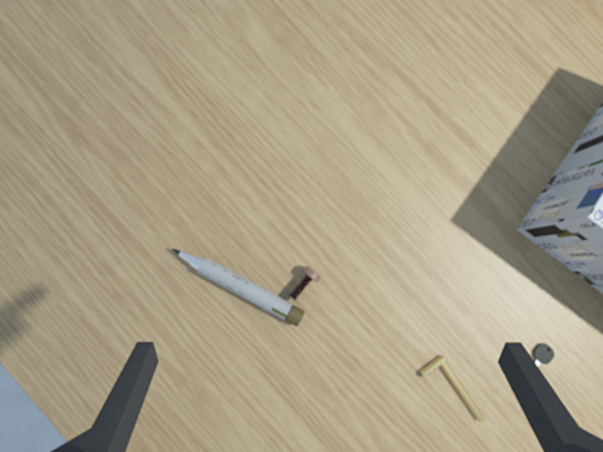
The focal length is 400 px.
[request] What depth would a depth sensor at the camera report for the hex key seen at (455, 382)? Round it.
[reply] I'd say 15 in.
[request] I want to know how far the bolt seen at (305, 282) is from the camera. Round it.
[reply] I'd estimate 15 in.
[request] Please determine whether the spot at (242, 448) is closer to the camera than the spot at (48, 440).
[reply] Yes
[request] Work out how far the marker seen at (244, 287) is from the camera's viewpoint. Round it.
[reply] Depth: 15 in.
